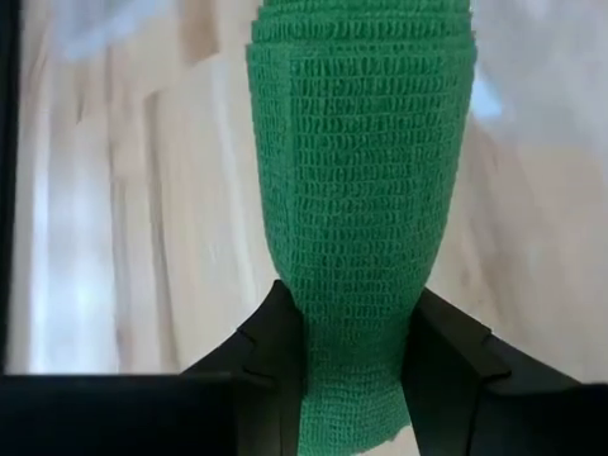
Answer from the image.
**What distance separates the spot at pixel (384, 312) from the camera? Answer in mm. Answer in a sentence.**
Seen from the camera, the spot at pixel (384, 312) lies at a depth of 84 mm.

**Compare the depth of the spot at pixel (308, 319) and the spot at pixel (61, 164); which is closer to the camera? Answer in a sentence.**
In the comparison between the spot at pixel (308, 319) and the spot at pixel (61, 164), the closer to the camera is the spot at pixel (308, 319).

**Is the spot at pixel (44, 56) in excess of 800 mm from the lens?**
nope

**Range to the spot at pixel (547, 295)? Answer in mm. Answer in a sentence.**
The spot at pixel (547, 295) is at a depth of 201 mm.

**Give me the range from the camera to the spot at pixel (305, 101). Answer in mm. Answer in a sentence.**
The camera depth at the spot at pixel (305, 101) is 73 mm.

**Estimate depth: the spot at pixel (498, 222). Answer in mm. Answer in a sentence.**
Along the camera's viewing axis, the spot at pixel (498, 222) is 219 mm out.

